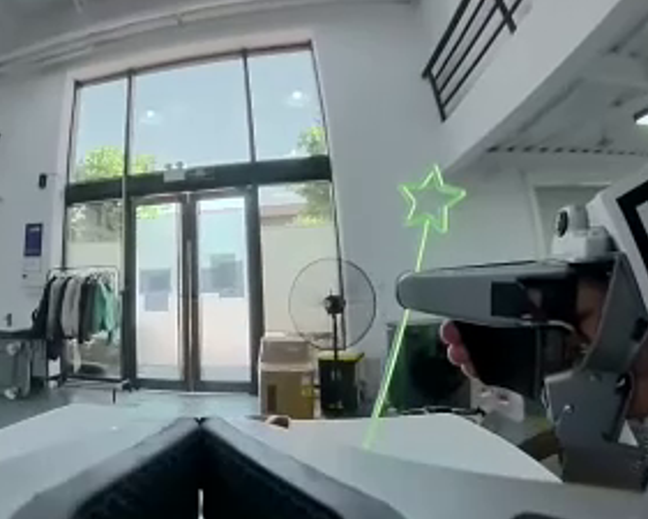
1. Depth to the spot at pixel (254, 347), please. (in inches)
159.3
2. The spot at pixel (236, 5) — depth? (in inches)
154.7
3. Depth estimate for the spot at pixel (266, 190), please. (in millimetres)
4307
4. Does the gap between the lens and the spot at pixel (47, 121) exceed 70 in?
Yes
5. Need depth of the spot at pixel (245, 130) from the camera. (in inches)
171.9
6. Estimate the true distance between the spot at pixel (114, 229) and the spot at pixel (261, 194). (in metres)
2.021
